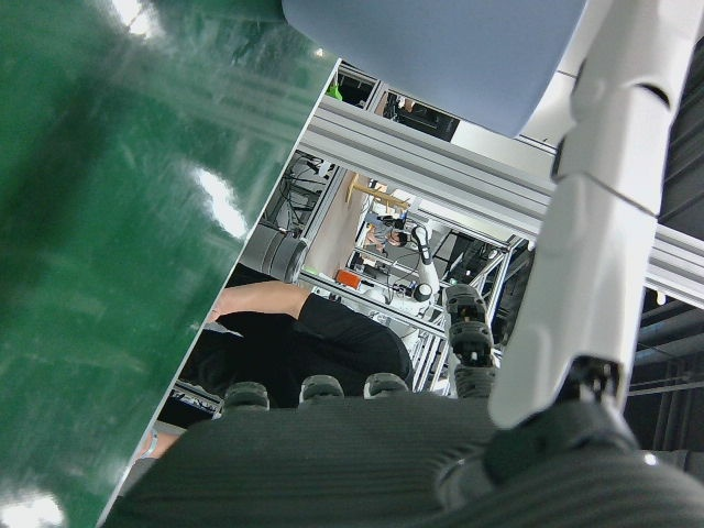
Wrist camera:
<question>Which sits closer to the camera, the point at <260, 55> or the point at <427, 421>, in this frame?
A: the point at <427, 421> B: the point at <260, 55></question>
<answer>A</answer>
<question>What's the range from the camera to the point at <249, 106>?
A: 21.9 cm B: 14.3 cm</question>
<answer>A</answer>
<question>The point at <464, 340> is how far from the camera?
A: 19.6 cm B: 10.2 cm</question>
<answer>A</answer>
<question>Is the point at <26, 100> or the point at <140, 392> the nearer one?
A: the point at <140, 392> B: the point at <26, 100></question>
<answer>B</answer>
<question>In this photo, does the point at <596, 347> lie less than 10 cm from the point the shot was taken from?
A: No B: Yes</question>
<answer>B</answer>
